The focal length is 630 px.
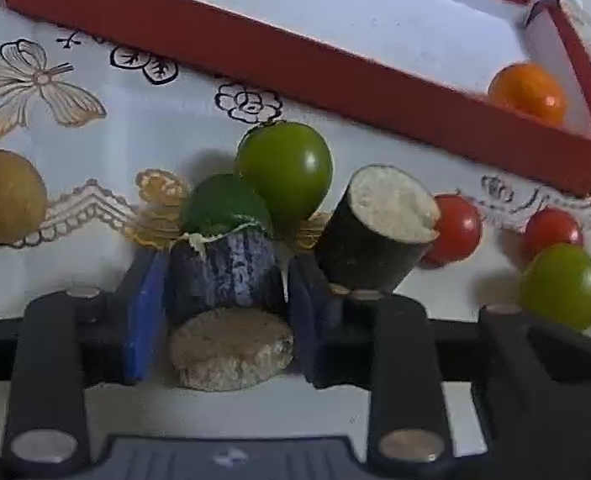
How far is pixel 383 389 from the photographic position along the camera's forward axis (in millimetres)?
81

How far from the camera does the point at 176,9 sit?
0.244 m

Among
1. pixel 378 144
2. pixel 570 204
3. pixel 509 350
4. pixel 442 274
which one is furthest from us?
pixel 570 204

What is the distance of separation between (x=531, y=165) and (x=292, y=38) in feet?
0.435

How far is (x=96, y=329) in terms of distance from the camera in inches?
3.92

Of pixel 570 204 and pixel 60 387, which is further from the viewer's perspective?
pixel 570 204

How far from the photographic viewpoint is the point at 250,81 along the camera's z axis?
0.268 meters

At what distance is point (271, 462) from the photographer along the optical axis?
0.214 ft

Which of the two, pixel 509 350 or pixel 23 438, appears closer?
pixel 23 438

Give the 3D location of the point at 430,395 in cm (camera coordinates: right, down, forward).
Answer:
(1.8, 2.1, 7.9)

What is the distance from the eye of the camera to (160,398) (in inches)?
6.37

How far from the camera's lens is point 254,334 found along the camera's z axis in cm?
14.8

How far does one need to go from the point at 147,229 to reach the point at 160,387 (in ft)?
0.193

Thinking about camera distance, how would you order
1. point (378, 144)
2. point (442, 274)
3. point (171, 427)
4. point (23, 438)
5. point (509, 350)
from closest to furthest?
point (23, 438) → point (509, 350) → point (171, 427) → point (442, 274) → point (378, 144)

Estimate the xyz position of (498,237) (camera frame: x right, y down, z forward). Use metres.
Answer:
(0.087, 0.001, 0.260)

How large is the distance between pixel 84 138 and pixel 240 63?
0.079 m

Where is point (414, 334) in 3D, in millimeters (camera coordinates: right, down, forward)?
(18, 15, 95)

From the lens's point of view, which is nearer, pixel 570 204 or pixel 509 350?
pixel 509 350

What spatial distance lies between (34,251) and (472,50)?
0.298m

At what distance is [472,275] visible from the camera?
23.9 centimetres

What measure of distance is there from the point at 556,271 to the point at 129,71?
0.190 meters

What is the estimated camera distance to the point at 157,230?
0.668ft
